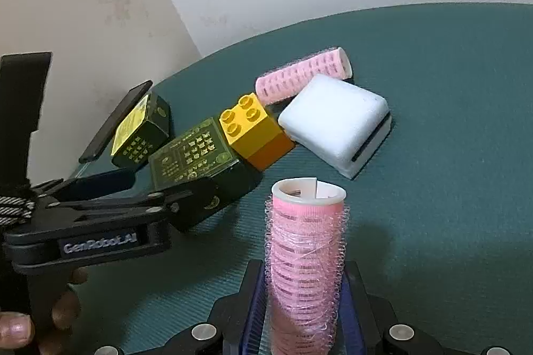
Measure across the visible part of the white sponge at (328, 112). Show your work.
Real size ≈ 6.0 cm
Opposite edges: (300, 91), (378, 148)
Size in pixels = √((378 − 300)² + (148 − 91)²) = 97 px
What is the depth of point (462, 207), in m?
0.148
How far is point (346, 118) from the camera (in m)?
0.177
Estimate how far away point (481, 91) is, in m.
0.176
